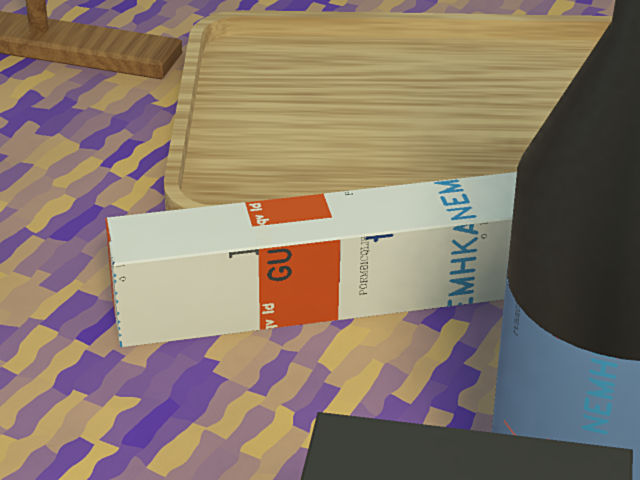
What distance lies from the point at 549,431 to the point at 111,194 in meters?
0.357

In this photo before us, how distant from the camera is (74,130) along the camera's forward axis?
0.839 m

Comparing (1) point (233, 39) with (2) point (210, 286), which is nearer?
(2) point (210, 286)

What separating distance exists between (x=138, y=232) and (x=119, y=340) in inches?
1.91

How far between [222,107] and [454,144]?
0.126 meters

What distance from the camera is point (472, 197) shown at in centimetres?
71.1

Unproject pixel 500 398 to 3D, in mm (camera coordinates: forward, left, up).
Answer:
(513, -58, -51)

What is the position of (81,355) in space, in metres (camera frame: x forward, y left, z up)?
(0.693, 0.103, -0.050)

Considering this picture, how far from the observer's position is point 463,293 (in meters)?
0.718

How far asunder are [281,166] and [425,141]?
0.078m

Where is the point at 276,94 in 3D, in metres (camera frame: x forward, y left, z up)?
(0.864, 0.023, 0.078)

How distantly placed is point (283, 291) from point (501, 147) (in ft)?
0.595

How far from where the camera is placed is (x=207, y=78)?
0.878m

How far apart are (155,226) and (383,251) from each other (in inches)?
3.90

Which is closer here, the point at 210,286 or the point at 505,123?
the point at 210,286

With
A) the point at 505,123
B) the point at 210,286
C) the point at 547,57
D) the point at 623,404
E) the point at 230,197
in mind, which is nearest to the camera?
the point at 623,404

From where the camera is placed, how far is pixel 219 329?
2.303ft

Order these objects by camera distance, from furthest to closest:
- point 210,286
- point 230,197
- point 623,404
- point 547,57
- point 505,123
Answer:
1. point 547,57
2. point 505,123
3. point 230,197
4. point 210,286
5. point 623,404

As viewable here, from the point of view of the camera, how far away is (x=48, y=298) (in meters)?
0.725

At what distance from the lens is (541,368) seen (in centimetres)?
48.1

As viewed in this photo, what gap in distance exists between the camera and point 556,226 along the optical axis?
451 mm

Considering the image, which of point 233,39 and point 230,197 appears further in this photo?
point 233,39

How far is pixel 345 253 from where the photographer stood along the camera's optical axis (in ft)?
2.269
